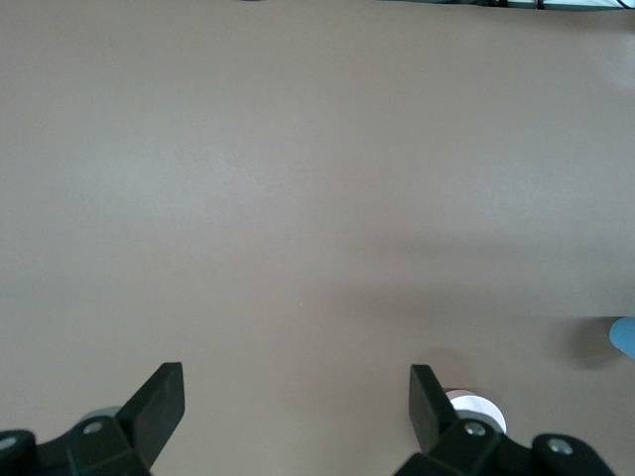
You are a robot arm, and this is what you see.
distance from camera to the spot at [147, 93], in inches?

23.3 in

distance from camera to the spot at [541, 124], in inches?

23.4 in

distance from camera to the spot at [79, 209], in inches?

23.9 in

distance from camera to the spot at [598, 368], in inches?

24.7 in

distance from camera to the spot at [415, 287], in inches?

24.3 in

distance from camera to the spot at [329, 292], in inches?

24.3 in

